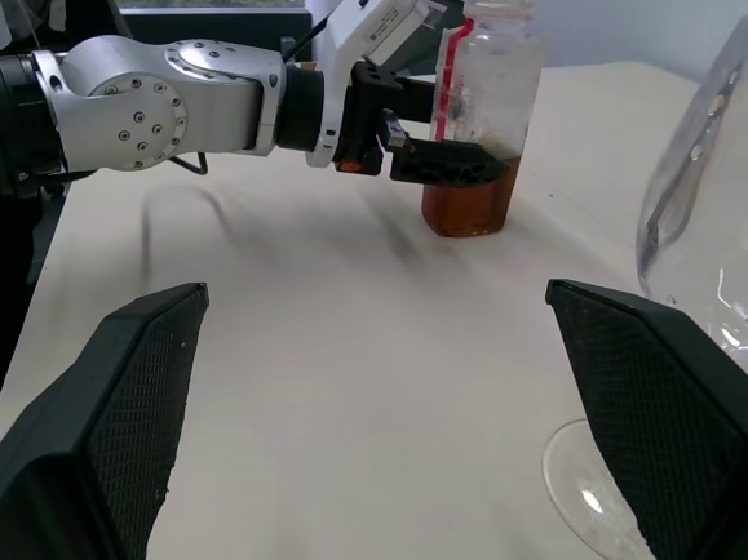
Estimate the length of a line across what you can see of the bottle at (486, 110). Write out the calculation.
Physical span: about 6.6 cm
Edges: (436, 98), (529, 121)
Apparent span = sqrt((529 - 436)^2 + (121 - 98)^2) = 96 px
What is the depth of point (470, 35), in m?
0.315
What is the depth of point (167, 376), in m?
0.080
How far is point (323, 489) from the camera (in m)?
0.216
